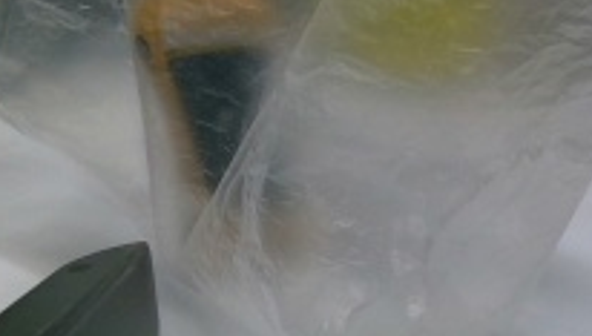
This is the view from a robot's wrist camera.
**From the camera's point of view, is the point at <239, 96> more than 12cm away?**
yes

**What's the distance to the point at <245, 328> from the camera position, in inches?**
10.9in

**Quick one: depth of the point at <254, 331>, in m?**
0.268m

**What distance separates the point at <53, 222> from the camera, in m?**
0.403m

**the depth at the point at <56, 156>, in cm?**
50.6cm

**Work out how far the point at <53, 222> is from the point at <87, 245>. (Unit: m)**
0.042m

